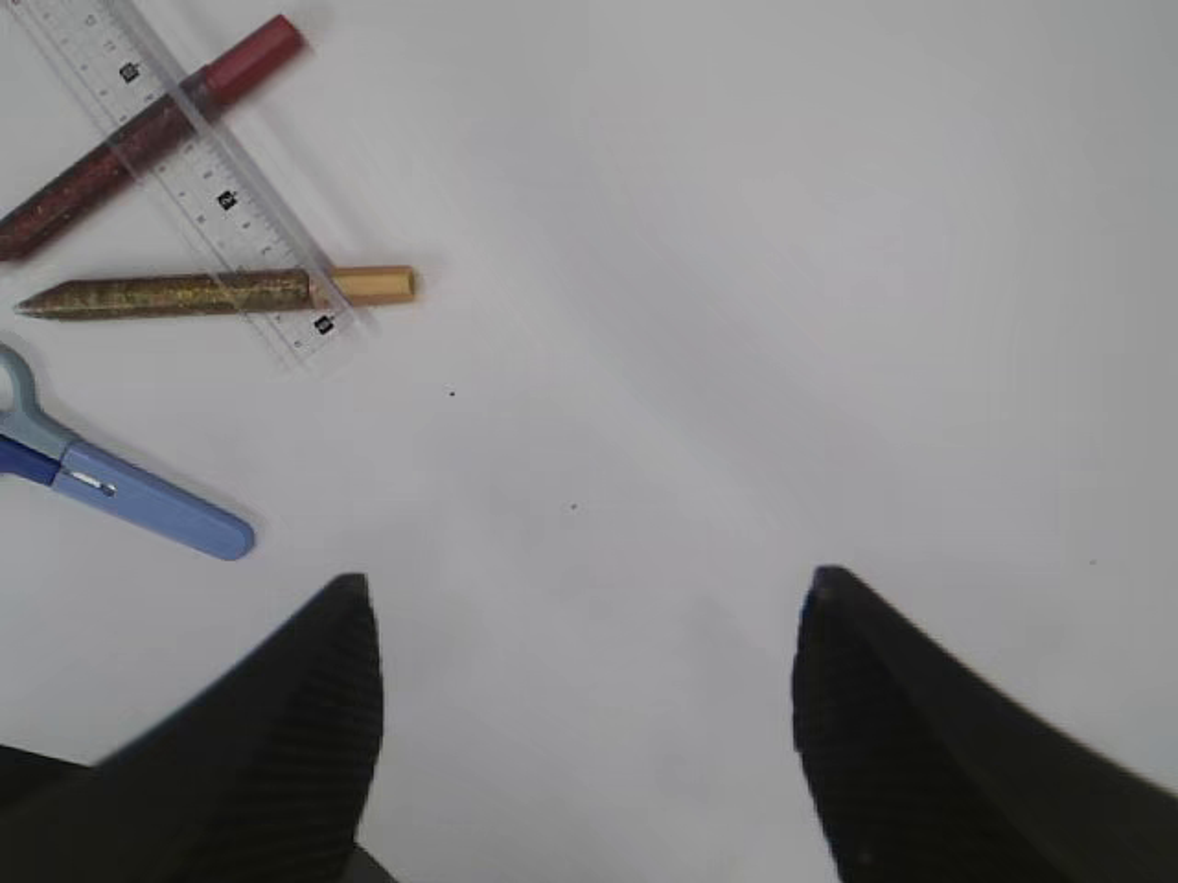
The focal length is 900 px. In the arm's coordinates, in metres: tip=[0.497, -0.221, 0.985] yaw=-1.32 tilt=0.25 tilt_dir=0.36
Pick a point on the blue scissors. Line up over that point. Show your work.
Blue scissors: pixel (43, 451)
Spot straight below the gripper: (588, 380)
Error right in the image: about -0.187 m
Error up in the image: about -0.024 m
Image right, in the arm's axes = (cos(yaw), sin(yaw)) = (cos(-1.32), sin(-1.32)) = (0.248, -0.969)
Image up, in the arm's axes = (-sin(yaw), cos(yaw)) = (0.969, 0.248)
Move = error right * image right + error up * image up = -0.187 * (0.248, -0.969) + (-0.024) * (0.969, 0.248) = (-0.070, 0.175) m
Target = tip + move = (0.497, -0.221) + (-0.070, 0.175) = (0.427, -0.046) m
Length of the move = sqrt((-0.070)^2 + 0.175^2) = 0.188 m
Lined up to begin with (within 0.02 m)? 0.188 >= 0.02, so no
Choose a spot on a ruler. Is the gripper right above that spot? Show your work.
Ruler: pixel (100, 45)
Spot straight below the gripper: (588, 380)
Error right in the image: about -0.160 m
Error up in the image: about 0.111 m
Image right, in the arm's axes = (cos(yaw), sin(yaw)) = (cos(-1.32), sin(-1.32)) = (0.248, -0.969)
Image up, in the arm's axes = (-sin(yaw), cos(yaw)) = (0.969, 0.248)
Move = error right * image right + error up * image up = -0.160 * (0.248, -0.969) + 0.111 * (0.969, 0.248) = (0.068, 0.183) m
Target = tip + move = (0.497, -0.221) + (0.068, 0.183) = (0.565, -0.038) m
Length of the move = sqrt(0.068^2 + 0.183^2) = 0.195 m
Lined up (within 0.02 m)? 0.195 >= 0.02, so no
